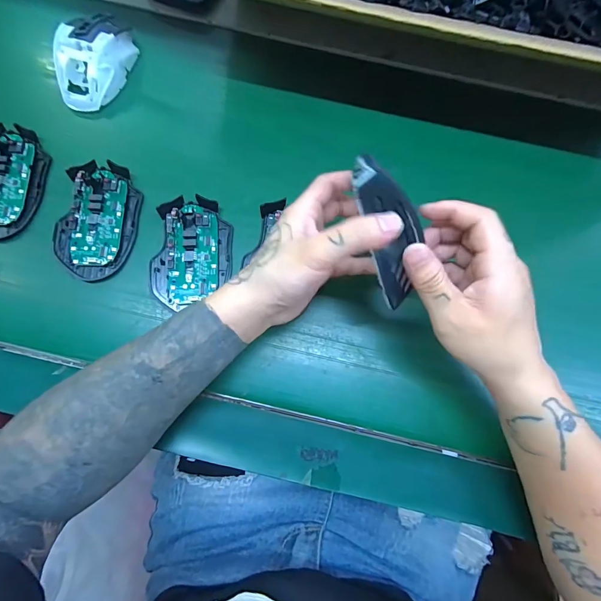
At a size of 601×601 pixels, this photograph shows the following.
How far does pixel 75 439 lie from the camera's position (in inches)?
8.78

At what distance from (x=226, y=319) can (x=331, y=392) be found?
129mm

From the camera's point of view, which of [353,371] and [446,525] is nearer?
[353,371]

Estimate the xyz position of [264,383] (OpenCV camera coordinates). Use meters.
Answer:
(-0.033, 0.075, 0.309)

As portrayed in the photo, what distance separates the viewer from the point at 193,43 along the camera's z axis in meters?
0.382

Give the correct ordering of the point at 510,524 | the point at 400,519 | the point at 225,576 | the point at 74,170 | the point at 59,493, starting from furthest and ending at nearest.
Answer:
the point at 400,519, the point at 225,576, the point at 74,170, the point at 510,524, the point at 59,493

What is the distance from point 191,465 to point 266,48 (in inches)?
19.97

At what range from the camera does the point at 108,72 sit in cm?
35.2

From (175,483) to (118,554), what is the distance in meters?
0.147

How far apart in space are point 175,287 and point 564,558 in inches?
14.40

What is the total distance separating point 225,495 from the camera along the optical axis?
16.05 inches

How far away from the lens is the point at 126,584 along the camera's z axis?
17.69 inches

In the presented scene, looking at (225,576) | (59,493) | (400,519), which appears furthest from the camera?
(400,519)

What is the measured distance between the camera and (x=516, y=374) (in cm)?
22.7

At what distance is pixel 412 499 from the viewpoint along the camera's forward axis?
29.4 centimetres

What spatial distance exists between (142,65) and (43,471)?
0.406 meters

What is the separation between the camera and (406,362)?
0.316 m

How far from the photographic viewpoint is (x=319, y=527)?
1.288 feet

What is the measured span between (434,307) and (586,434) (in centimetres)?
13.4

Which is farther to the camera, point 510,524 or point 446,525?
point 446,525

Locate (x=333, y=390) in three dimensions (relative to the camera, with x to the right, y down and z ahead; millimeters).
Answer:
(30, 82, 313)

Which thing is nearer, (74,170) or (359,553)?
(74,170)

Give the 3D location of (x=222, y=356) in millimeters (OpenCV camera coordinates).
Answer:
(-58, 41, 251)
